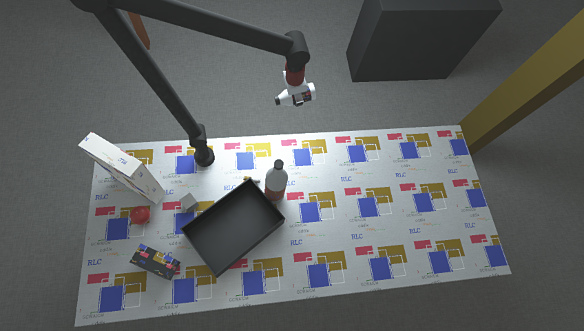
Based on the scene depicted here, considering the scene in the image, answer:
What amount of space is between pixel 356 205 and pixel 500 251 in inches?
22.66

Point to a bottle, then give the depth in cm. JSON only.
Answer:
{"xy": [276, 182], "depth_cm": 107.8}

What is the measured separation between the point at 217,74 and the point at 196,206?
1.284 metres

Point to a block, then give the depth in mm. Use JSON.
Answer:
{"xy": [189, 202], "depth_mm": 1191}

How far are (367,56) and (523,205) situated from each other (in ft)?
4.420

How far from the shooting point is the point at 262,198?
1.260 meters

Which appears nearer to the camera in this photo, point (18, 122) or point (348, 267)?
point (348, 267)

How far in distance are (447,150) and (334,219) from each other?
60.0 cm

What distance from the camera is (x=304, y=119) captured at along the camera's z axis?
2171 mm

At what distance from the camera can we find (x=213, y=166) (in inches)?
51.27

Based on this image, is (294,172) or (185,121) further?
(294,172)

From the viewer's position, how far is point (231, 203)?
1.248 metres

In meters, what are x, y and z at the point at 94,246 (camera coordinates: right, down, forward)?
(-0.681, 0.278, 1.146)

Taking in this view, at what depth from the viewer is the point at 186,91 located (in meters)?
2.170

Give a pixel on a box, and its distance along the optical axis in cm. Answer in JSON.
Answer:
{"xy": [122, 167], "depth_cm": 97.4}

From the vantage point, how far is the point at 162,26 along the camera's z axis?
235.9 centimetres

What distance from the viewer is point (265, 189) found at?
1.185 metres

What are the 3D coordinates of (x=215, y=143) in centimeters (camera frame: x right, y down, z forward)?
(-30.9, -9.0, 134.2)

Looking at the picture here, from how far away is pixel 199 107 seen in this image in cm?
213.0

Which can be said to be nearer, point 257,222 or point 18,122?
point 257,222
